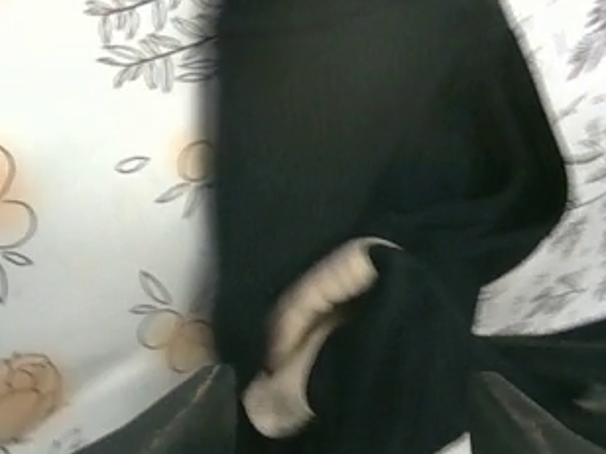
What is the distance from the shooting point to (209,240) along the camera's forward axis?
16.7 cm

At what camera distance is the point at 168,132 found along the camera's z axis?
15.2 cm

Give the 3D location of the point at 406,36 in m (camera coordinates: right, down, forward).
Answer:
(0.022, -0.040, 0.164)

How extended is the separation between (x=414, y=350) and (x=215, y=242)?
48 mm

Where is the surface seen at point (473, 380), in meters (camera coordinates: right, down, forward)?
(0.039, 0.035, 0.172)

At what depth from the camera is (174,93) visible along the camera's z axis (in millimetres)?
150

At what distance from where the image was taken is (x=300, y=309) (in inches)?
6.26

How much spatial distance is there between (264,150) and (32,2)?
0.050 m

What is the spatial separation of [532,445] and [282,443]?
7.4cm

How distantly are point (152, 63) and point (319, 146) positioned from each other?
0.037 meters

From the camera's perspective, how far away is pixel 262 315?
0.531 ft

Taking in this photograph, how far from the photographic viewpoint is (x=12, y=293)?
14.1cm

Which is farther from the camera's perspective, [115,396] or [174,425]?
[115,396]

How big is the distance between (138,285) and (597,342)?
0.105 meters

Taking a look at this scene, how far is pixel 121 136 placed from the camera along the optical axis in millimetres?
146

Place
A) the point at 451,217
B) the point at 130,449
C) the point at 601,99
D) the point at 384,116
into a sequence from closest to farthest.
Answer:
1. the point at 130,449
2. the point at 384,116
3. the point at 451,217
4. the point at 601,99

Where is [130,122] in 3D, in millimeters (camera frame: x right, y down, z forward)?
(-31, -19, 146)

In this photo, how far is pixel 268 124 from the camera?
156mm

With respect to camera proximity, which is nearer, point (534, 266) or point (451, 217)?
point (451, 217)

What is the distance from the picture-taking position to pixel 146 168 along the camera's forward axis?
15.1 cm

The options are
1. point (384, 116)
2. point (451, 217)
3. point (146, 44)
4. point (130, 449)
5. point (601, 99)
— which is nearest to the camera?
point (130, 449)

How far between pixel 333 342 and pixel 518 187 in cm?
7.5

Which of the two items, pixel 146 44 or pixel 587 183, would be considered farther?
pixel 587 183
